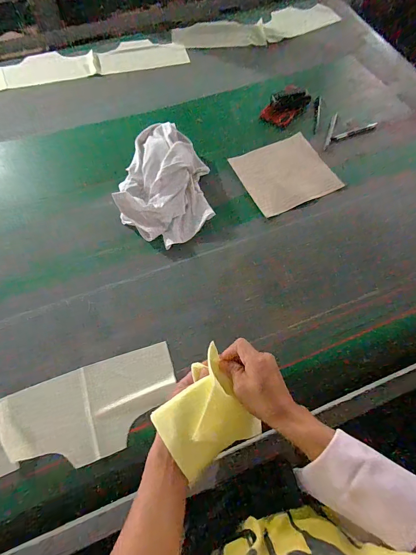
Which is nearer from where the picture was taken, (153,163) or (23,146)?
(153,163)

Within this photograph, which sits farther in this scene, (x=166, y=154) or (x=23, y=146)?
(x=23, y=146)

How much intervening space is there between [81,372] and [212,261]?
0.340 meters

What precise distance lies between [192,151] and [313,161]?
1.004 feet

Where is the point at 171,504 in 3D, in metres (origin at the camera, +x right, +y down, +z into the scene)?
(-0.047, 0.287, 0.396)

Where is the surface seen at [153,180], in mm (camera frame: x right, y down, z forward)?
(-118, -209, 677)

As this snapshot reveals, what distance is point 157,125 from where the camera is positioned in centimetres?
75.2

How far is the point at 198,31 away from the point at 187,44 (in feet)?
0.262

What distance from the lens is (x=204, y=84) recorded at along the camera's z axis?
0.991 m

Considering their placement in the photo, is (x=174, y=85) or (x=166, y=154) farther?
(x=174, y=85)

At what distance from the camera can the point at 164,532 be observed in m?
0.377

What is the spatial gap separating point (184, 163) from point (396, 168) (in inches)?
29.30

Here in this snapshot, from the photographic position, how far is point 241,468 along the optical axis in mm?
449

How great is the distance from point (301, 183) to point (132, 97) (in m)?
0.625

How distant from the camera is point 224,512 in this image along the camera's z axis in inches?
16.52

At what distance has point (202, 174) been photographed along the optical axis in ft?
2.480

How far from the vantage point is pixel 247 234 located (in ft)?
2.268

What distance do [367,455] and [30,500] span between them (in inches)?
20.26

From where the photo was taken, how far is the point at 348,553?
13.76 inches

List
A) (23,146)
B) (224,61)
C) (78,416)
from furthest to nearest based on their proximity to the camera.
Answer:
(224,61) > (23,146) > (78,416)

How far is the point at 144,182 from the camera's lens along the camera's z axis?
2.230ft

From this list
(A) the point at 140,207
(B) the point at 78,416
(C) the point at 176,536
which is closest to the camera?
(C) the point at 176,536

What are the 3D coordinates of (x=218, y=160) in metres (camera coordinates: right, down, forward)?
(0.027, -0.291, 0.783)
